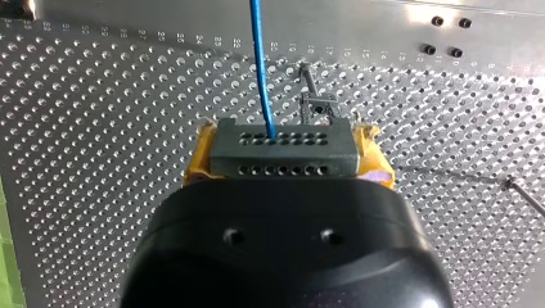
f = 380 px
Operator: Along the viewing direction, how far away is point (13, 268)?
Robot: 563 millimeters.
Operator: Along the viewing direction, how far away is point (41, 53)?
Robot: 420 millimeters.
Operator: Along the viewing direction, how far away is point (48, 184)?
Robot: 497 millimeters.
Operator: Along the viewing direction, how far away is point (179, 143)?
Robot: 470 millimeters.
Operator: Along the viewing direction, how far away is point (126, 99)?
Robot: 444 millimeters.
